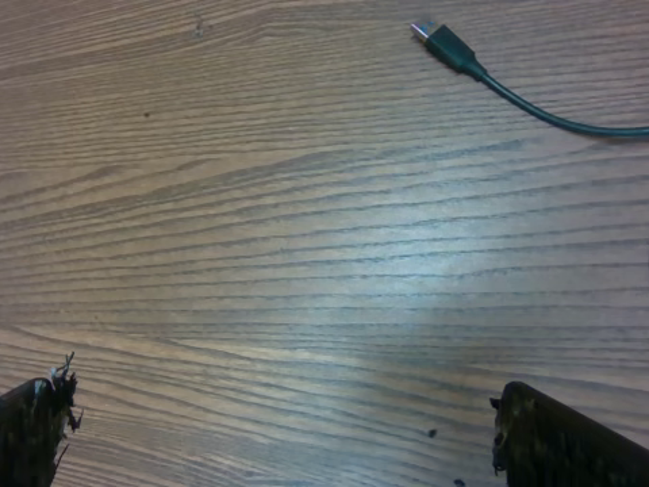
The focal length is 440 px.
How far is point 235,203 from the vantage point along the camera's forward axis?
0.918ft

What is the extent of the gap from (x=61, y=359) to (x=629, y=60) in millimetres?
391

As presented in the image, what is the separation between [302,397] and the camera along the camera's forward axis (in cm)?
25.5

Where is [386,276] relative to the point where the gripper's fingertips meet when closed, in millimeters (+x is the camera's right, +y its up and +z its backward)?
(43, 16, -158)

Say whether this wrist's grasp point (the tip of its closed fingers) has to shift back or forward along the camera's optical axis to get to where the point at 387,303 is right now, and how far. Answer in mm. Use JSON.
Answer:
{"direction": "forward", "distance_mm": 156}

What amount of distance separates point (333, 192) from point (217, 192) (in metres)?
0.08

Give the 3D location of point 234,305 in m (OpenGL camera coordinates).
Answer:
(-0.057, -0.039, -0.272)

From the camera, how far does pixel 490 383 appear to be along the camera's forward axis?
0.23 meters

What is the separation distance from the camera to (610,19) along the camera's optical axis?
24.0 cm

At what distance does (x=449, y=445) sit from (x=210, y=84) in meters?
0.27

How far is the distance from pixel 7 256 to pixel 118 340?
0.13 metres

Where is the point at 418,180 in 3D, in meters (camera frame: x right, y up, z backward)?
(0.053, 0.036, -0.254)

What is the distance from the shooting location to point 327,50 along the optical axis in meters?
0.28

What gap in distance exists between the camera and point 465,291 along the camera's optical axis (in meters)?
0.24

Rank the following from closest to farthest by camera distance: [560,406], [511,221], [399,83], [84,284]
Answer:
[560,406]
[511,221]
[399,83]
[84,284]

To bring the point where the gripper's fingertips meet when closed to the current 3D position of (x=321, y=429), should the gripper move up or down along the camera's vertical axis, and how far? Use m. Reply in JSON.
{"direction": "down", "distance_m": 0.071}

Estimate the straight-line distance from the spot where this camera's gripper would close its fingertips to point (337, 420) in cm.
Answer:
16.8

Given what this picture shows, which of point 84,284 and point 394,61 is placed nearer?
point 394,61

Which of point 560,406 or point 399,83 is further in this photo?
point 399,83

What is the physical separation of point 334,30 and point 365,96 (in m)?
0.05

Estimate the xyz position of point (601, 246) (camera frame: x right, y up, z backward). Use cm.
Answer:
(13.7, -0.2, -22.9)

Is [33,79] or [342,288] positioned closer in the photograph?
[342,288]

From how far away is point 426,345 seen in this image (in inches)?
9.55

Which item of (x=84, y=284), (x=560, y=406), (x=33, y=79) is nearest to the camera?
(x=560, y=406)

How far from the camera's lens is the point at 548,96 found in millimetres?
243

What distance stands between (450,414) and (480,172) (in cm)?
13.0

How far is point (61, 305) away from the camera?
304 mm
